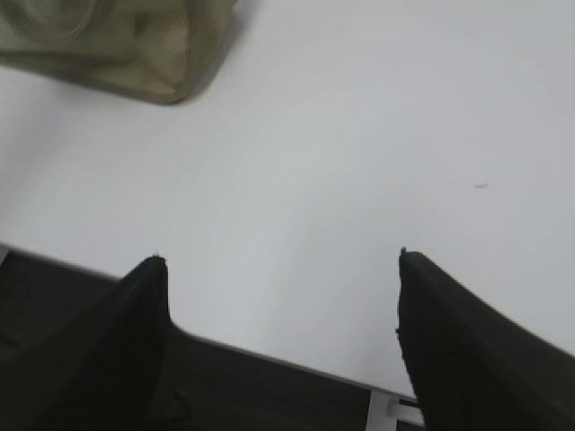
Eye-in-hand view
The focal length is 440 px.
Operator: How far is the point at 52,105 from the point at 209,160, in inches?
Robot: 6.0 inches
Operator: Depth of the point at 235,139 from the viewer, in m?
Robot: 0.365 meters
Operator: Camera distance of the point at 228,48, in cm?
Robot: 41.0 centimeters
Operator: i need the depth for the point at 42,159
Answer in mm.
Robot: 363 millimeters
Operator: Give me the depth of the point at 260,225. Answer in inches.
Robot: 12.9 inches
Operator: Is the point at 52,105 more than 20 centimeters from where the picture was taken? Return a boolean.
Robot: True
